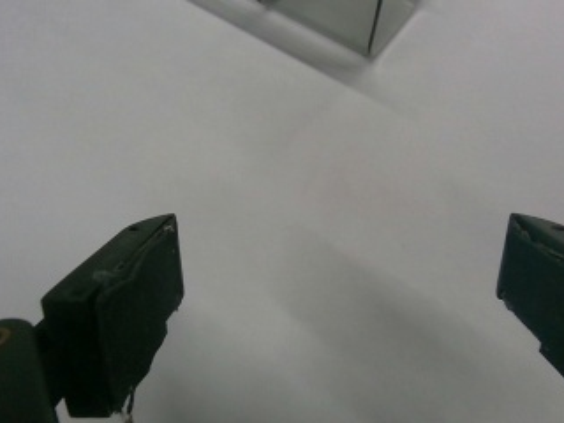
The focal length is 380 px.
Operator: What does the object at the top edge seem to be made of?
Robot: Clear plastic or glass, it seems
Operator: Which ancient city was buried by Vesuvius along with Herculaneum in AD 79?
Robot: Pompeii
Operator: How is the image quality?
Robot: The image is a bit soft and grainy, with dim, diffuse lighting.
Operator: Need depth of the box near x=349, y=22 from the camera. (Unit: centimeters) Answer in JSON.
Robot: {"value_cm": 17.9}
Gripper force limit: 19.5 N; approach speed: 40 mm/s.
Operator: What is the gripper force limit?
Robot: 19.5 N
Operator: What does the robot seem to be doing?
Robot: The open gripper is held over a mostly empty pale surface, possibly approaching an object, but the exact task isn't clear.
